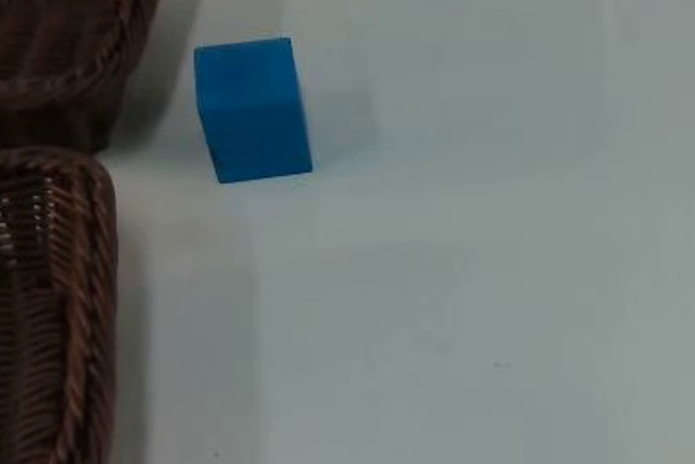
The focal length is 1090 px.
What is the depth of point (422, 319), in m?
0.50
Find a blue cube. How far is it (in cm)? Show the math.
Position in the image: (252, 110)
Endpoints: (241, 41), (261, 178)
Apparent size = sqrt((261 - 241)**2 + (178 - 41)**2) = 138 px
Physical size ~ 6.9 cm
Depth = focal length * physical size / apparent size = 1090 * 6.9 / 138 = 54.5 cm
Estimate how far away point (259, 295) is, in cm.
51.4
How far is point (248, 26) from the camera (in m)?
0.65
